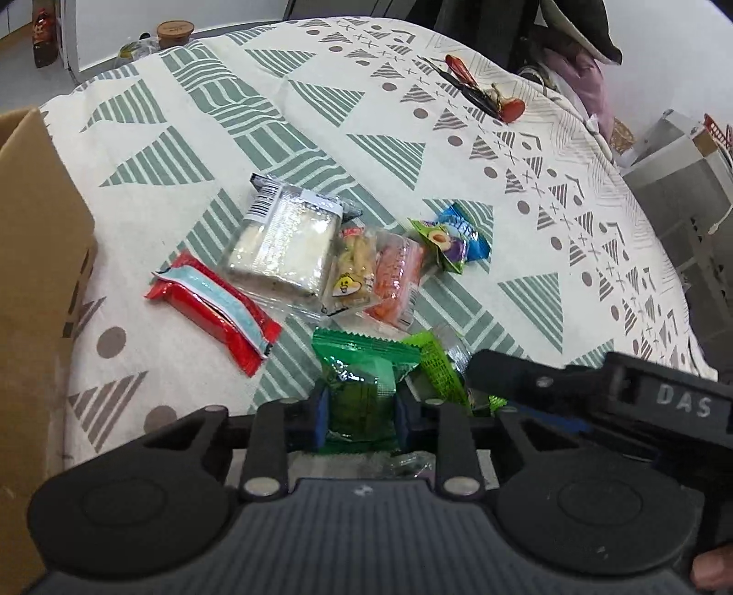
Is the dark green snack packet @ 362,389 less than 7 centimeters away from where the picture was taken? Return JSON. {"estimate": false}
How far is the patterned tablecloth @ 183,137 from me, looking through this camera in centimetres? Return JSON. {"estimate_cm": 19.7}
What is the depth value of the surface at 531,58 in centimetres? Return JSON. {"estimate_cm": 53.6}
